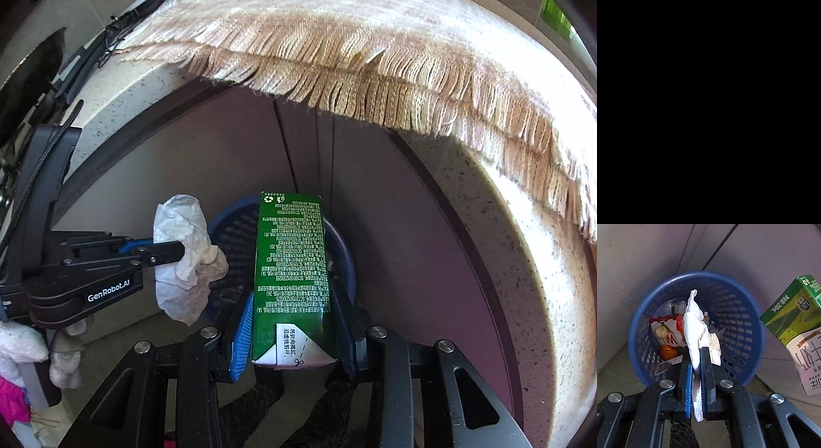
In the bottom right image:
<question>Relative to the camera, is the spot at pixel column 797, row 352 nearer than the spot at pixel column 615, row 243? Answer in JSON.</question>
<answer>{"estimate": false}</answer>
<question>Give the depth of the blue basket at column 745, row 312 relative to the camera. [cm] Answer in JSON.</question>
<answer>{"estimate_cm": 33.6}</answer>
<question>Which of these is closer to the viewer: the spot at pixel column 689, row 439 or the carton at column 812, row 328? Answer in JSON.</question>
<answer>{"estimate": "carton at column 812, row 328"}</answer>
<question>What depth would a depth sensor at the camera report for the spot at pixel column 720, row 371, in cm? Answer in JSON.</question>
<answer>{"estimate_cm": 9.6}</answer>
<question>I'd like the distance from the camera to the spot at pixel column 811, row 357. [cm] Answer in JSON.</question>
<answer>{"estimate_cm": 13.7}</answer>
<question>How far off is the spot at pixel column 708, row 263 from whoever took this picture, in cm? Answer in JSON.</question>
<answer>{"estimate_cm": 36.7}</answer>
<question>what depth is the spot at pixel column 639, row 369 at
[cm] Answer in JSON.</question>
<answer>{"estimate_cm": 24.6}</answer>
